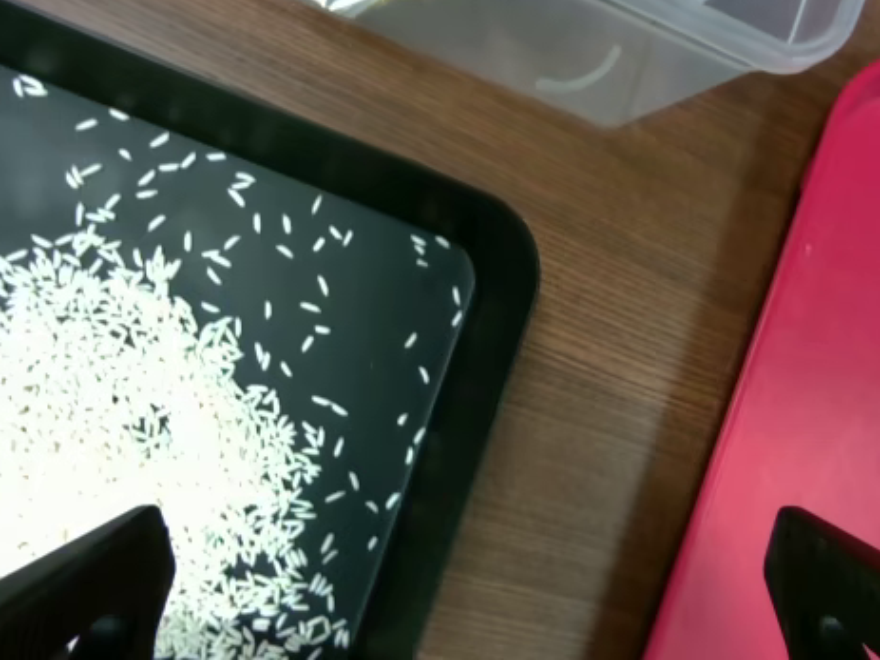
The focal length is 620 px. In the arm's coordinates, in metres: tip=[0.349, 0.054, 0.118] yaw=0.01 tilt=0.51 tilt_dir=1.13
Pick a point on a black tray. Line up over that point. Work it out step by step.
Black tray: at (75, 58)
Where the gripper would land: (385, 415)
Gap right in the image ~ -0.092 m
Gap up in the image ~ 0.108 m
Image right, in the arm's axes = (cos(yaw), sin(yaw)) = (cos(0.01), sin(0.01)) = (1.000, 0.010)
Image up, in the arm's axes = (-sin(yaw), cos(yaw)) = (-0.010, 1.000)
Move = gap right * image right + gap up * image up = -0.092 * (1.000, 0.010) + 0.108 * (-0.010, 1.000) = (-0.093, 0.107) m
Goal = tip + move = (0.349, 0.054) + (-0.093, 0.107) = (0.256, 0.161) m
Length of the move = sqrt((-0.093)**2 + 0.107**2) = 0.142 m
Already lined up (within 0.02 m)? 0.142 >= 0.02, so no
